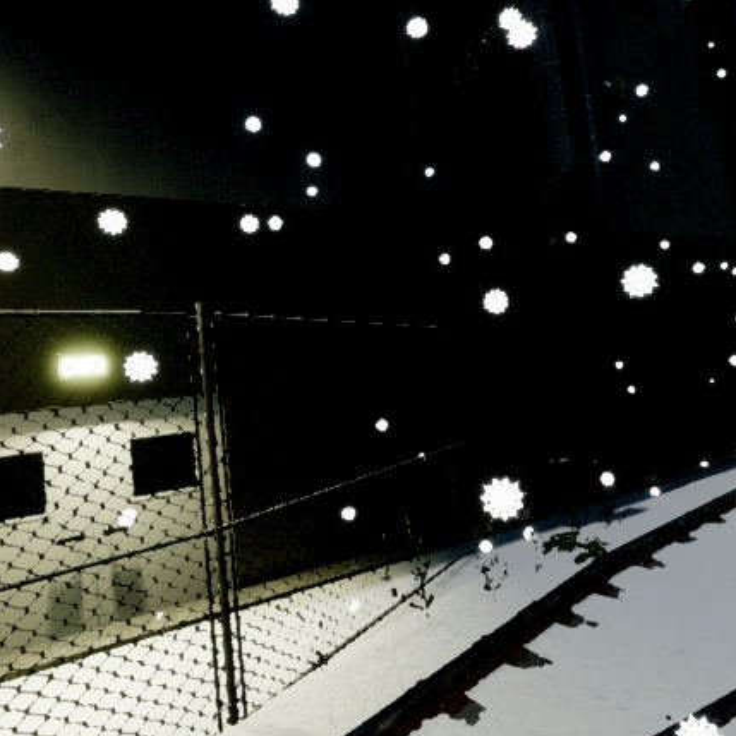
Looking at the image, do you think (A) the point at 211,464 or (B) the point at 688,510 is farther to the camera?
(B) the point at 688,510

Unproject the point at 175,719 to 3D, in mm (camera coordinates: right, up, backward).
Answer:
(-1452, -2723, -4603)

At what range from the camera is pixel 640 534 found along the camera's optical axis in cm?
649

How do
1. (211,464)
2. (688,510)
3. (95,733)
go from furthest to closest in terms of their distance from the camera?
1. (688,510)
2. (95,733)
3. (211,464)

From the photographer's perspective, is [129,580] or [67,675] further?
[129,580]

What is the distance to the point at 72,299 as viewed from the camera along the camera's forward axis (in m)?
6.70

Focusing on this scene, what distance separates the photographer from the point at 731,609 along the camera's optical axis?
432 centimetres

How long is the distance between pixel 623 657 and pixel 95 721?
417 cm

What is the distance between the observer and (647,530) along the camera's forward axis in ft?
21.6

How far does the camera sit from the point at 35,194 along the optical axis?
6.61 m

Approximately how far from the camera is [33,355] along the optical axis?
21.4ft

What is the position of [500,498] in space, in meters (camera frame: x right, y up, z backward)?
(0.53, -0.51, -2.13)

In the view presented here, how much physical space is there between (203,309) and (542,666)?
3635 millimetres

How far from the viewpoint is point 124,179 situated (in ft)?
23.0

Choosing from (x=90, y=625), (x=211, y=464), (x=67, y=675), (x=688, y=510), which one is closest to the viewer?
(x=211, y=464)

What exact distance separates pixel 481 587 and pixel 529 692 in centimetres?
207

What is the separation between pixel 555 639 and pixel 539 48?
793 cm

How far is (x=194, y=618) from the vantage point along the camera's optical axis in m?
6.54

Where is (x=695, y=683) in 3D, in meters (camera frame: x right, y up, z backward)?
(2.16, -2.06, -3.48)

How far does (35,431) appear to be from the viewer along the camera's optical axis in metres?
6.55

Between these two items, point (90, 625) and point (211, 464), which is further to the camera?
point (90, 625)

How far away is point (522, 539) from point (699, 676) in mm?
4319

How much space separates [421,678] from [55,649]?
4.24 meters
